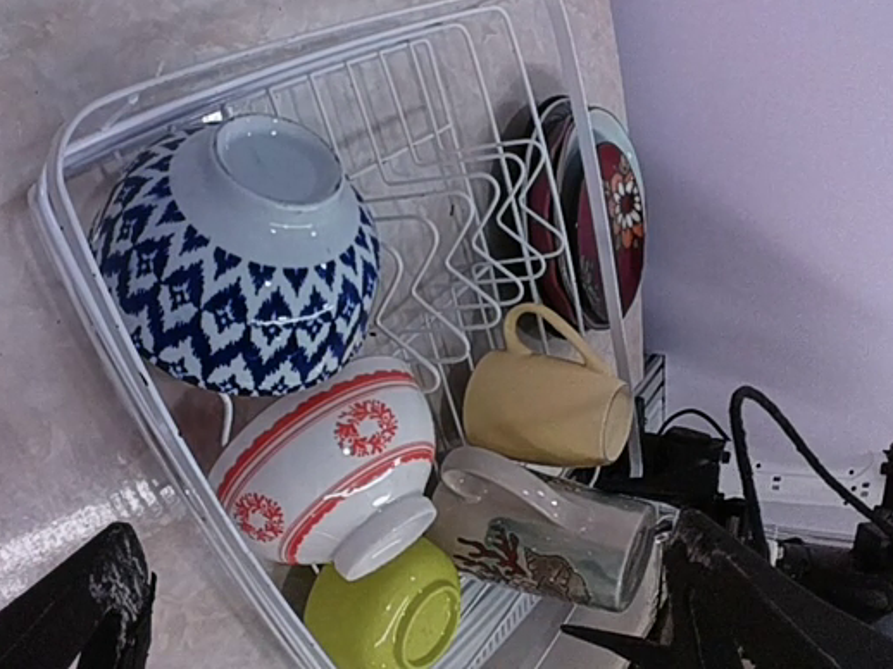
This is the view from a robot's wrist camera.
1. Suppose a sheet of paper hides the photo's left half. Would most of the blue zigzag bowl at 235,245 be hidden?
yes
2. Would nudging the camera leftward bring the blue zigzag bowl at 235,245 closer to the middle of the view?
yes
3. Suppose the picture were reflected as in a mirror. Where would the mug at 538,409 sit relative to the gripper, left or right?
left
